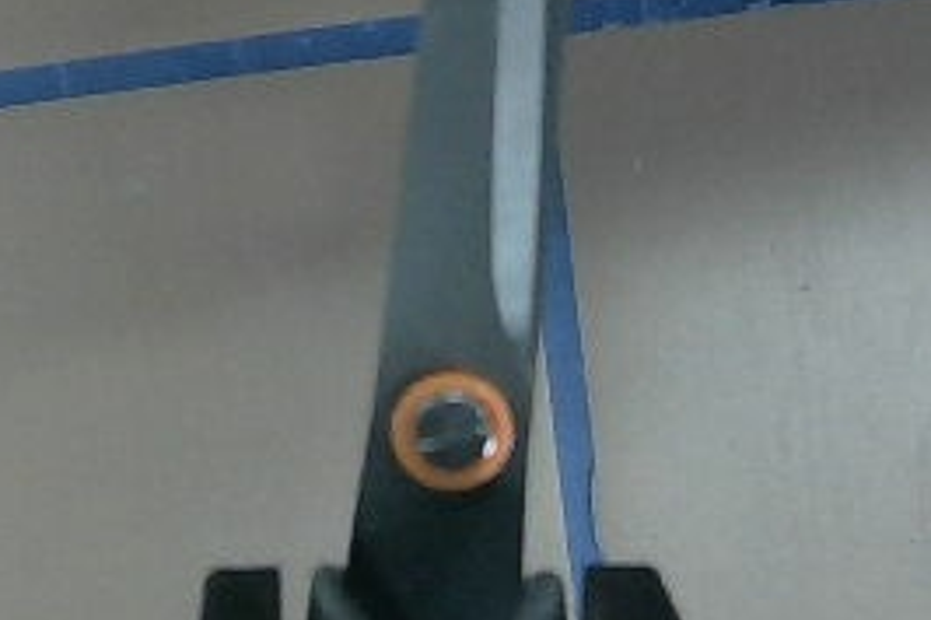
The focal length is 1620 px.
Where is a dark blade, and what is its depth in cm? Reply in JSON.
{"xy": [439, 555], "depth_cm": 13.8}
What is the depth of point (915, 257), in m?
0.42
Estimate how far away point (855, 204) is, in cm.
41.9
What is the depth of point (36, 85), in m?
0.43
